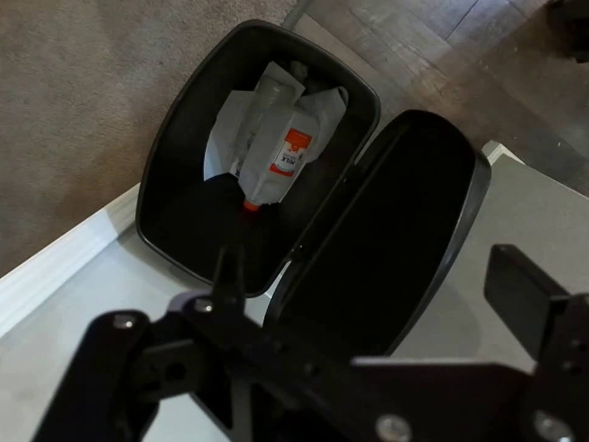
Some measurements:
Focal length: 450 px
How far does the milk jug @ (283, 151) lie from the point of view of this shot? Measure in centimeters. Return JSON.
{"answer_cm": 95.5}
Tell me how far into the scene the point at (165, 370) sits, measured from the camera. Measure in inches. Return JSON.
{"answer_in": 4.4}
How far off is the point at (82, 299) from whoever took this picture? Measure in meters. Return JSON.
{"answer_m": 0.611}
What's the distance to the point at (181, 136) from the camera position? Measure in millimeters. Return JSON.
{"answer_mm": 758}
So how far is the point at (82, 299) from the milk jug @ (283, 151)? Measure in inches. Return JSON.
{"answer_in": 19.9}
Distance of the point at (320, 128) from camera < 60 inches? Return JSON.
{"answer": true}
